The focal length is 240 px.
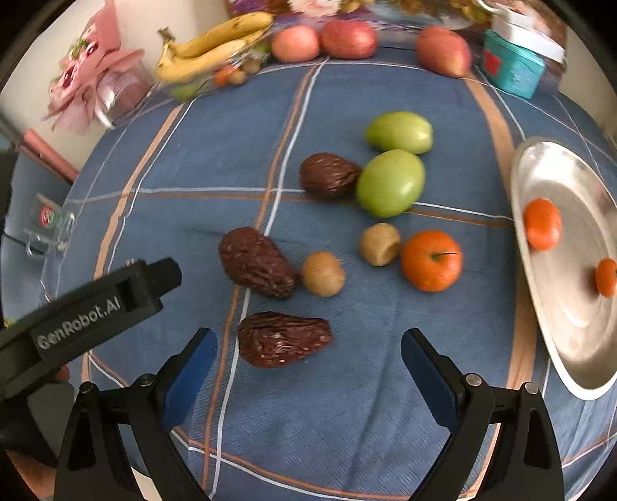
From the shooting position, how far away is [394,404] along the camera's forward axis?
0.383ft

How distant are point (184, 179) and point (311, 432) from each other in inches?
9.98

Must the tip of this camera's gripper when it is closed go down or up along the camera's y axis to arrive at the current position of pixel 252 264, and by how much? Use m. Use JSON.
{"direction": "up", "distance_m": 0.037}

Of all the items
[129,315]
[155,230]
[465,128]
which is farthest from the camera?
[155,230]

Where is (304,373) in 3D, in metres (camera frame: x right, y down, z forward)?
(-0.002, 0.067, 0.135)

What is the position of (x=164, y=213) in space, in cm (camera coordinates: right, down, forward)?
(-14.6, -5.2, 20.5)

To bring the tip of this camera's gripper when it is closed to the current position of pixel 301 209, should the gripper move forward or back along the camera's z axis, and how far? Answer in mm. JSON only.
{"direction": "forward", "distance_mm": 41}

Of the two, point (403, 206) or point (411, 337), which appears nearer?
point (411, 337)

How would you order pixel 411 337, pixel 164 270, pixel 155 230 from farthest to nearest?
pixel 155 230 > pixel 164 270 > pixel 411 337

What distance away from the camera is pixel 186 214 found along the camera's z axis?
195mm

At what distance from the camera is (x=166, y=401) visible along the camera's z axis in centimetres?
5.6

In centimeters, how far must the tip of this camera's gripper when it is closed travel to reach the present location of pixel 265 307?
3.8

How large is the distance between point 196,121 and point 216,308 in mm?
253

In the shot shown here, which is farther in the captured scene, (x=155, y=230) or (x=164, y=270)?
(x=155, y=230)

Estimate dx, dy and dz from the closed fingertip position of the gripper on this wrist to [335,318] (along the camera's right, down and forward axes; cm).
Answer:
(1.6, -0.3, 1.2)

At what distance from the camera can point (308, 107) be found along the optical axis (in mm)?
203

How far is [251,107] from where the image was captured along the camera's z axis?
22.6 centimetres

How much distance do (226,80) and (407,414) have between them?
1.368ft

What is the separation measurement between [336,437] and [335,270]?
10.5 centimetres

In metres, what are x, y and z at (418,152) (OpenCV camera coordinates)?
(0.085, -0.086, 0.152)

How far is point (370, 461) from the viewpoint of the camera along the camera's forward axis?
0.106m

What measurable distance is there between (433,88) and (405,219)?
17.9 cm

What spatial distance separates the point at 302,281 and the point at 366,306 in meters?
0.044

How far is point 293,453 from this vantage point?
0.117 m

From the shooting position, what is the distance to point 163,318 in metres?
0.169

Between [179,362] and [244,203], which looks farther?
[244,203]

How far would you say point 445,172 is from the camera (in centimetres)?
15.2
